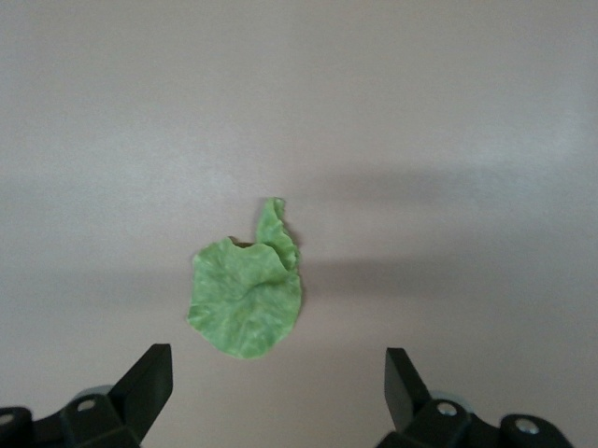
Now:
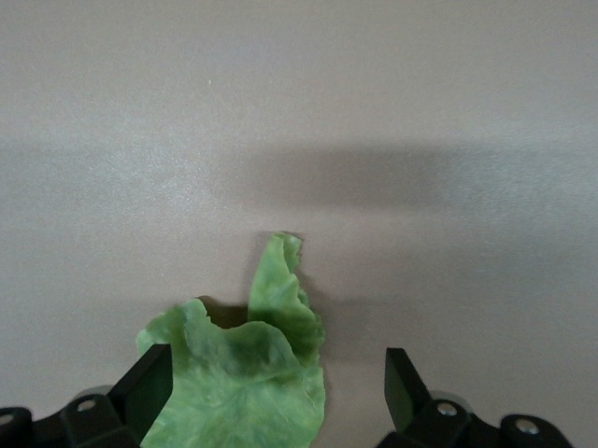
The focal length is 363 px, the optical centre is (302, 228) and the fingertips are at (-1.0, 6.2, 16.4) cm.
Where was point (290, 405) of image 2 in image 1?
[280, 297]
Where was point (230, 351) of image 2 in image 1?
[246, 263]
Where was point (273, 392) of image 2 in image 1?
[271, 290]
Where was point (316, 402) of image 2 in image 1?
[295, 295]
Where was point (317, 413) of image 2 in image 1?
[296, 302]
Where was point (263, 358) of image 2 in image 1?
[264, 266]
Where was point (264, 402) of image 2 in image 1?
[266, 297]
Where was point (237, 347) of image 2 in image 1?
[250, 261]
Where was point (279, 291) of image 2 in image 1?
[272, 229]
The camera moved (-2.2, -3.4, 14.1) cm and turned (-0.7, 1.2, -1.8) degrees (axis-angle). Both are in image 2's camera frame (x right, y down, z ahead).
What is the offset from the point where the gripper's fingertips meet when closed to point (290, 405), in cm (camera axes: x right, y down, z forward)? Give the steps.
Match in image 1: (280, 297)
Lens distortion: small
Without the rotation = (280, 297) rotated by (0.7, -1.2, 1.8) degrees = (270, 292)
Disparity in y = 292 - 405 = -113 px
Pixels from centre = 292 - 228 = 64 px
Depth = (focal length * move down - pixels from centre * move ahead) / disparity = (363 * (-3.4) - 64 * 14.1) / (-113) = (-1234.2 - 902.4) / (-113) = -2136.6 / (-113) = 18.9 cm
Right of the camera = (x - centre x) * depth / focal length = (290 - 302) * 18.9 / 363 = -0.6 cm
Down from the camera = (y - centre y) * depth / focal length = (405 - 228) * 18.9 / 363 = 9.2 cm
From the fingertips = (right, down, depth) - fingertips = (-0.6, 9.2, 18.9) - (-1.0, 6.2, 16.4) = (0.4, 3.0, 2.5) cm
Is that point where the fingertips would close? no
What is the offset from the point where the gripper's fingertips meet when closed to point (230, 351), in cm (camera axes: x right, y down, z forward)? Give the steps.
Match in image 1: (246, 263)
Lens distortion: small
Without the rotation = (246, 263) rotated by (0.7, -1.2, 1.8) degrees = (237, 257)
Disparity in y = 257 - 351 = -94 px
Pixels from centre = 257 - 228 = 29 px
Depth = (focal length * move down - pixels from centre * move ahead) / disparity = (363 * (-3.4) - 29 * 14.1) / (-94) = (-1234.2 - 408.9) / (-94) = -1643.1 / (-94) = 17.5 cm
Right of the camera = (x - centre x) * depth / focal length = (230 - 302) * 17.5 / 363 = -3.5 cm
Down from the camera = (y - centre y) * depth / focal length = (351 - 228) * 17.5 / 363 = 5.9 cm
From the fingertips = (right, down, depth) - fingertips = (-3.5, 5.9, 17.5) - (-1.0, 6.2, 16.4) = (-2.5, -0.3, 1.1) cm
Is that point where the fingertips would close? maybe
